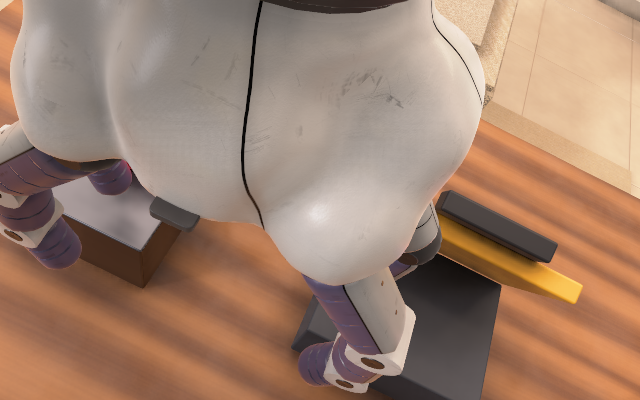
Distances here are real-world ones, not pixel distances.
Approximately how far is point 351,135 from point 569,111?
206.8 cm

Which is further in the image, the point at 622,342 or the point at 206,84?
the point at 622,342

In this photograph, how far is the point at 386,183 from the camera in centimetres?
14.7

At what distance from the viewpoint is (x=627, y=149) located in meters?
1.93

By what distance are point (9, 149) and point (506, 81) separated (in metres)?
1.98

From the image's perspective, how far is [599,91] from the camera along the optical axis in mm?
2066

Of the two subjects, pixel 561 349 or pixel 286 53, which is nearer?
pixel 286 53

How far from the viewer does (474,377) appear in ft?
1.34

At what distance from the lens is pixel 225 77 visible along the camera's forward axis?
0.11 meters

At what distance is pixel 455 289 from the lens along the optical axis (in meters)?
0.45

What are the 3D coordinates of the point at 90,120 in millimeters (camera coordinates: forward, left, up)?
(151, 69, 24)

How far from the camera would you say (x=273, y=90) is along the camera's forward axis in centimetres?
11.7

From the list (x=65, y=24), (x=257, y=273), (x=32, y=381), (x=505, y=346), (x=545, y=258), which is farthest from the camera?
(x=505, y=346)

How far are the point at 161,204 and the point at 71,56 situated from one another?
0.05 m

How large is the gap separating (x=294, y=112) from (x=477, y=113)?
58mm

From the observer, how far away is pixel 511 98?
1.89 meters

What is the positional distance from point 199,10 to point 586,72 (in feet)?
7.71

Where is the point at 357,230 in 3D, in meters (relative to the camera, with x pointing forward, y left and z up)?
(0.149, -0.011, -0.009)

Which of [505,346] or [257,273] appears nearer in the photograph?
[257,273]

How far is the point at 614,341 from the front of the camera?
0.54m

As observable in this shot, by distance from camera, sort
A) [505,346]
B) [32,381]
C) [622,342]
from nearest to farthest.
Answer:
[32,381], [505,346], [622,342]

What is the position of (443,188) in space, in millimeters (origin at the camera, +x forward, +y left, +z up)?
(579, -141, 13)

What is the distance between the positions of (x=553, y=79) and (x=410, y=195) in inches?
83.98
